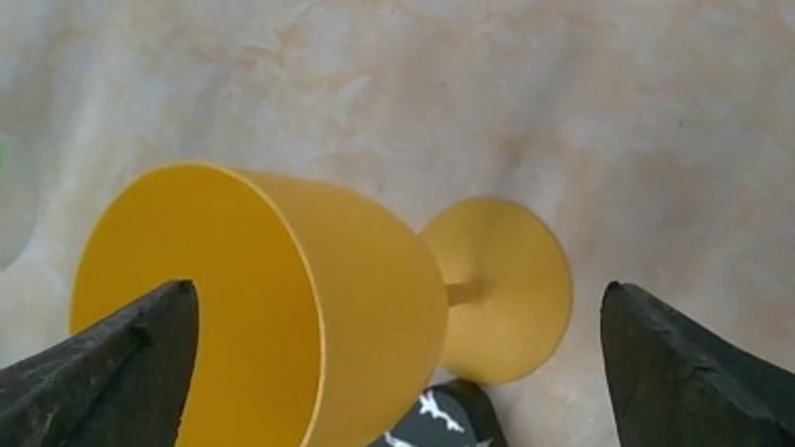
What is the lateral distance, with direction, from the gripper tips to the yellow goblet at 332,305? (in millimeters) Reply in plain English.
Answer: The off-center distance of the yellow goblet at 332,305 from the gripper centerline is 15 millimeters left.
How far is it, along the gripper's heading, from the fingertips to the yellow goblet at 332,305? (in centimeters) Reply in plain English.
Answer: Depth-wise, along the approach, the yellow goblet at 332,305 lies in front of the fingers by 1.0 centimeters.
